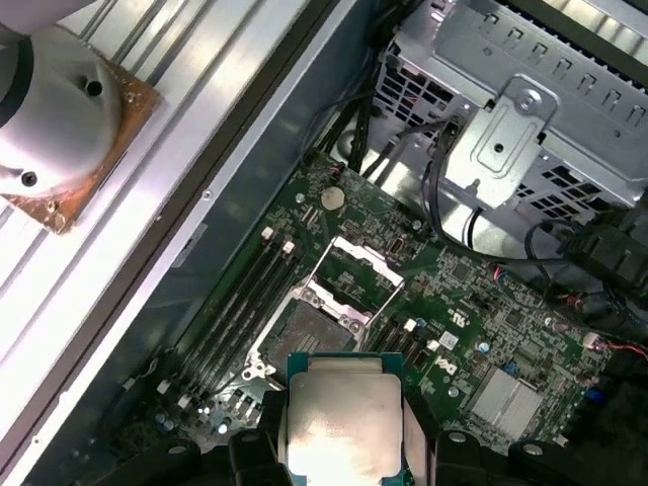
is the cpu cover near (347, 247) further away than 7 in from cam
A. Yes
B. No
A
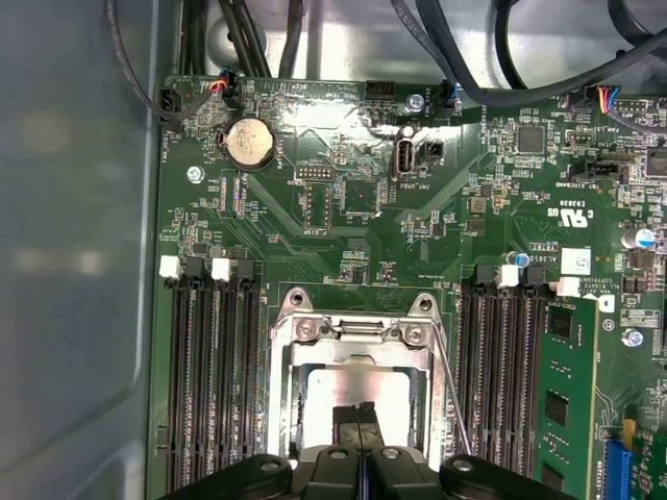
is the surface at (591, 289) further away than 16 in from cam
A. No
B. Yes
A
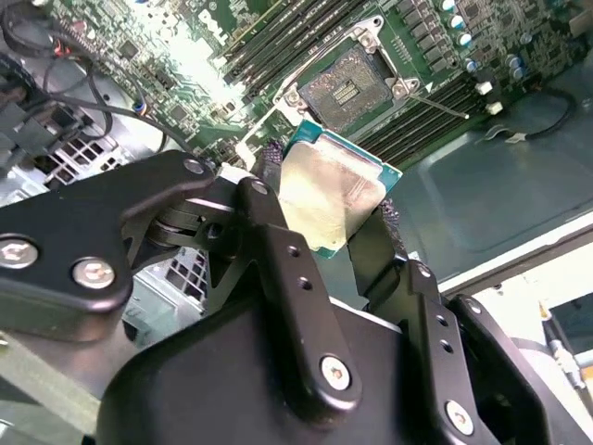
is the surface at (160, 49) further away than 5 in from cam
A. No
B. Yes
B
